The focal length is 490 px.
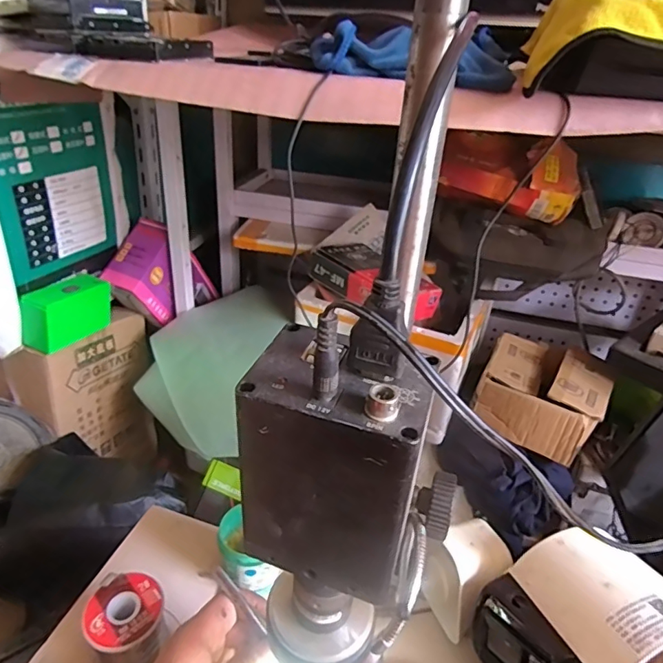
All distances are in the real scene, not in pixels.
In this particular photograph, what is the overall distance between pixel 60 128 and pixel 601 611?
94.2 centimetres

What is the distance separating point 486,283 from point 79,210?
0.803 meters

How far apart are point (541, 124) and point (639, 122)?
8.5 centimetres

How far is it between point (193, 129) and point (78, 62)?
43.9 centimetres

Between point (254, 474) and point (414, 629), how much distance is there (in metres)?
0.376

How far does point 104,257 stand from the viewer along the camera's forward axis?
3.228 ft

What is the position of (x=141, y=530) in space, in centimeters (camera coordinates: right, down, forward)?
(-20.9, 21.8, 54.1)

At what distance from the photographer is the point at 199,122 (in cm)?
102.1

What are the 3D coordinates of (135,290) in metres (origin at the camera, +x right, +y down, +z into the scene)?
(-0.388, -0.082, 0.962)

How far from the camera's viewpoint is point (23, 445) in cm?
88.5

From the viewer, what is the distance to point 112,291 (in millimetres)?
991

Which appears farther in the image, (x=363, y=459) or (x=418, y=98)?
(x=418, y=98)

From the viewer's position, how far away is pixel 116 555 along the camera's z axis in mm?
519

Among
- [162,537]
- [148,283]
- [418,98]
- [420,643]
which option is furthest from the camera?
[148,283]

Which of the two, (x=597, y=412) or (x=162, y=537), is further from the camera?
(x=597, y=412)

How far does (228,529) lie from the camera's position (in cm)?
49.8

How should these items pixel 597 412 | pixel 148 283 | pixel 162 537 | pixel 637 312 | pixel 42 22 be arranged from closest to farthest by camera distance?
1. pixel 162 537
2. pixel 42 22
3. pixel 597 412
4. pixel 148 283
5. pixel 637 312

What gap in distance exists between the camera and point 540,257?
36.45 inches

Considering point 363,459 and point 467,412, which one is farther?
point 363,459

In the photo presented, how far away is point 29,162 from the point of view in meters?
0.765

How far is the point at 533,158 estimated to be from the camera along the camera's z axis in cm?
89.9

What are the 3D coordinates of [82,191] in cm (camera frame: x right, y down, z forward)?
(-45.1, -25.3, 87.4)

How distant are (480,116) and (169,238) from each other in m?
0.658
